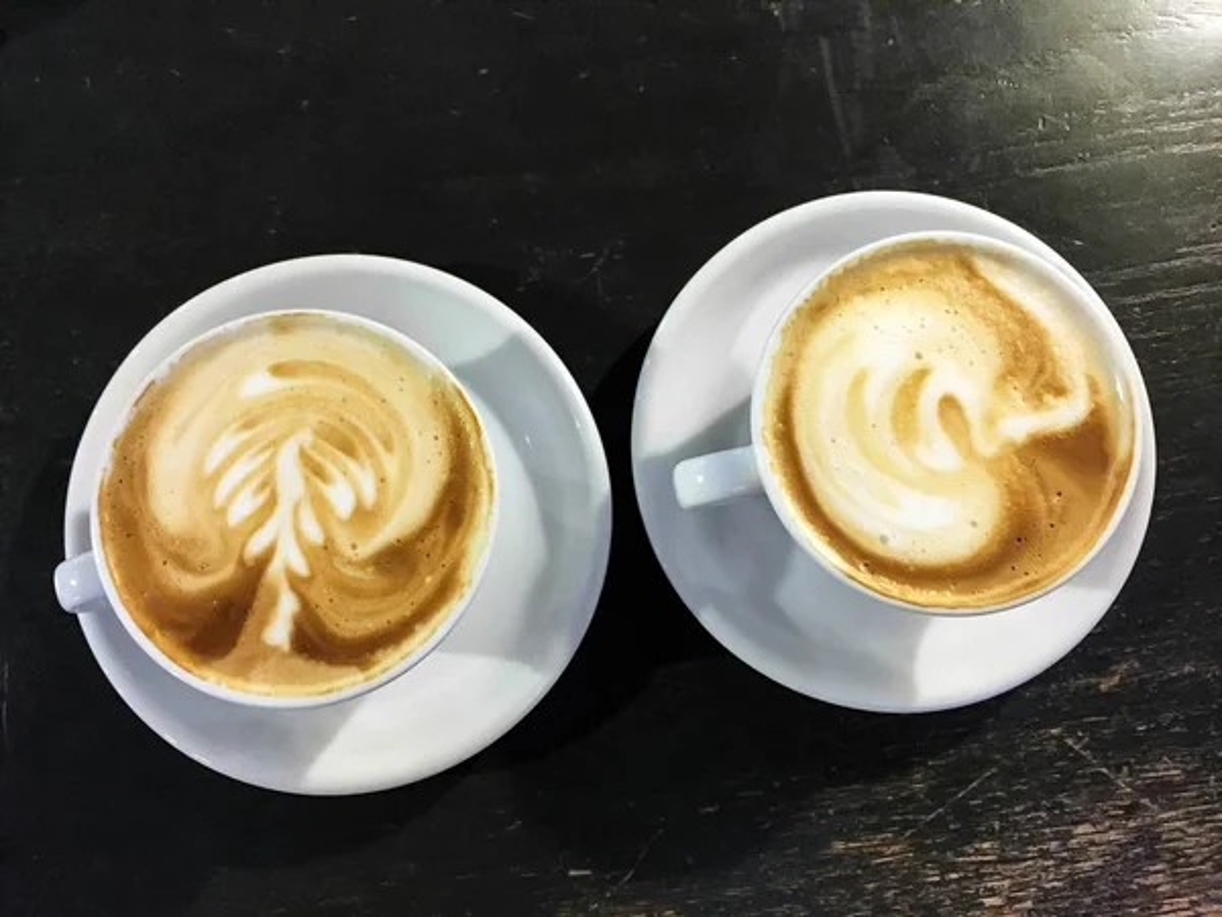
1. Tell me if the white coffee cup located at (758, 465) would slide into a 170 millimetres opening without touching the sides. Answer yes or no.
yes
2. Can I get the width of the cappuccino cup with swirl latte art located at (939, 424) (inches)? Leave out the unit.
3.8
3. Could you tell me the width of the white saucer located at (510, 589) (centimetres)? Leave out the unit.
14.7
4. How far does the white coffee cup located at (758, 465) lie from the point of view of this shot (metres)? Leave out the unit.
0.434
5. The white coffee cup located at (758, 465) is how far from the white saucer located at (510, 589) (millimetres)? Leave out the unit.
83
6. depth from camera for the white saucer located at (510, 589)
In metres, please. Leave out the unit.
0.471
